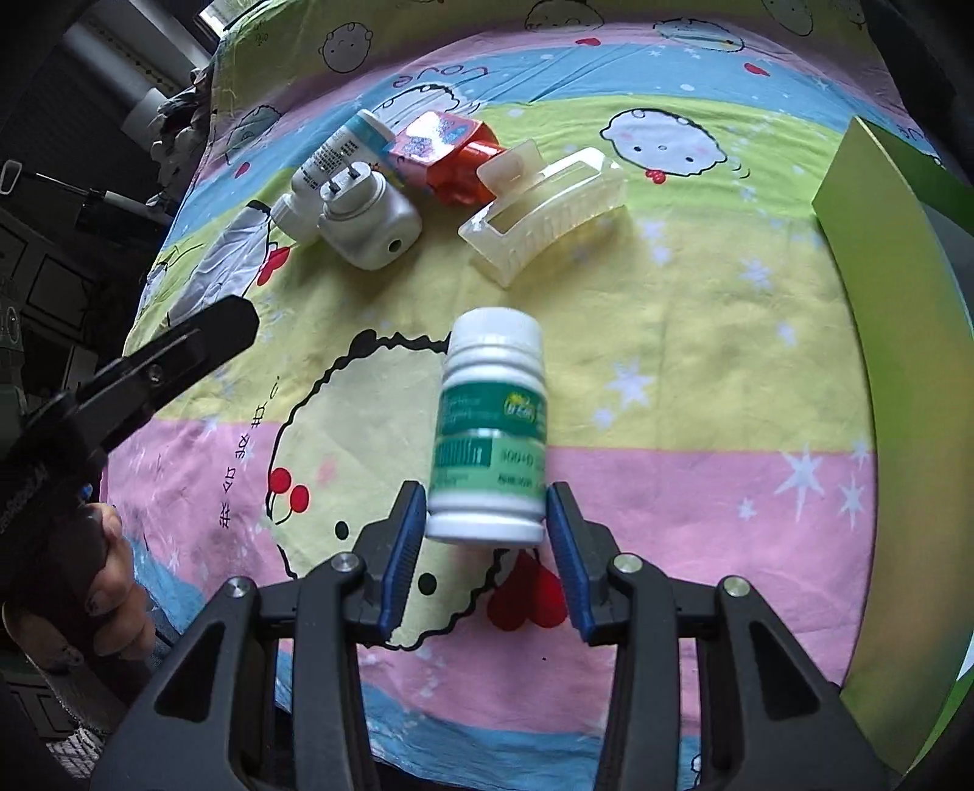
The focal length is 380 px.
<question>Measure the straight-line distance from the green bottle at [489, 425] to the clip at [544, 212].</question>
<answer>0.105 m</answer>
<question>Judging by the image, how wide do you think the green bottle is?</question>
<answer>0.035 m</answer>
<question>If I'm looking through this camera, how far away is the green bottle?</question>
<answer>0.108 m</answer>
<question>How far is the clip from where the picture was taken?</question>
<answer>0.153 m</answer>
